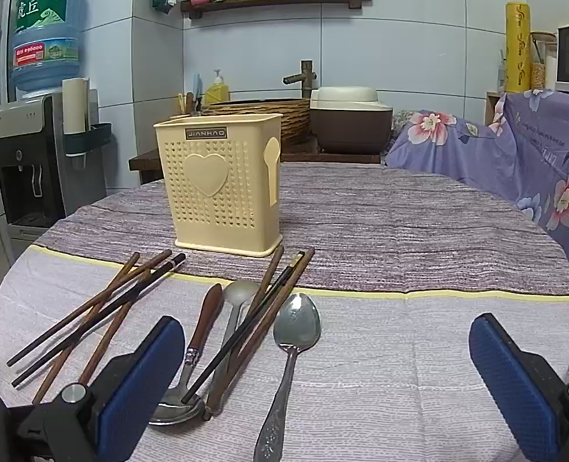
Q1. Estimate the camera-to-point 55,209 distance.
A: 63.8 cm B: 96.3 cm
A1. B

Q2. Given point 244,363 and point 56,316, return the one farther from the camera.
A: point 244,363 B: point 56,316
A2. B

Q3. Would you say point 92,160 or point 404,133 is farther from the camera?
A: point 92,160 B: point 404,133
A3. A

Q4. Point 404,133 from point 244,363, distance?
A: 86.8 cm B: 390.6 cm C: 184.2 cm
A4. A

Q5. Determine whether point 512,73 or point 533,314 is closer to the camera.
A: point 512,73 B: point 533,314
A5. B

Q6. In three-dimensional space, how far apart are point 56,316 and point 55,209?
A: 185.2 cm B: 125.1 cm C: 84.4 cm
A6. C

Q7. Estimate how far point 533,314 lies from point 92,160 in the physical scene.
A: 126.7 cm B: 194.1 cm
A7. A

